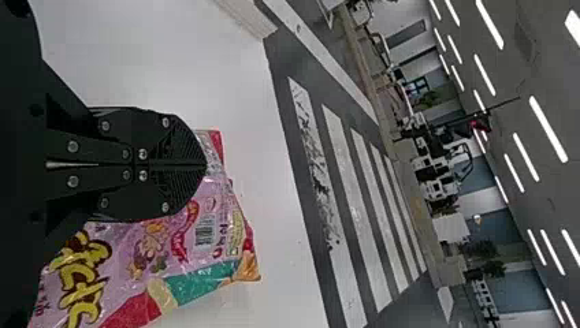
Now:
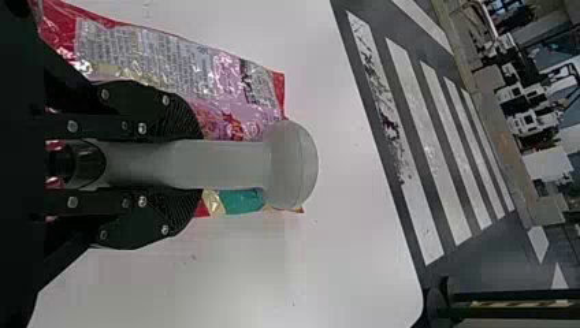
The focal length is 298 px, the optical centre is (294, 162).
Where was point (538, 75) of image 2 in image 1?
[442, 150]
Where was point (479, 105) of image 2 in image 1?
[398, 172]
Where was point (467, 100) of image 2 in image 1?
[388, 166]
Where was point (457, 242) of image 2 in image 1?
[379, 309]
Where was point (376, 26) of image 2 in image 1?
[313, 93]
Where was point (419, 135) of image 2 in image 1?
[347, 199]
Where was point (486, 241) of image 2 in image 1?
[403, 305]
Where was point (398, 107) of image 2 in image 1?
[330, 171]
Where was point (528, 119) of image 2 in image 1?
[436, 187]
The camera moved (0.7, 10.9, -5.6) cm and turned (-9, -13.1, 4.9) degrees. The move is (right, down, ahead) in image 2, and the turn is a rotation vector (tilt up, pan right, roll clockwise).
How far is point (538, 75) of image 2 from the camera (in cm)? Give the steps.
Match in image 1: (442, 150)
Lens distortion: small
Corrected for the turn = (442, 150) rotated by (9, 13.1, -4.9) degrees = (541, 78)
Shift in x = 541 − 538 = 3 px, too small to triangulate
Depth ≈ 804.7 cm
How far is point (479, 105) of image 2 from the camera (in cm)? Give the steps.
Match in image 1: (398, 172)
Lens distortion: small
Corrected for the turn = (398, 172) rotated by (9, 13.1, -4.9) degrees = (483, 110)
Shift in y = 110 − 105 = 5 px, too small to triangulate
Depth ≈ 574.9 cm
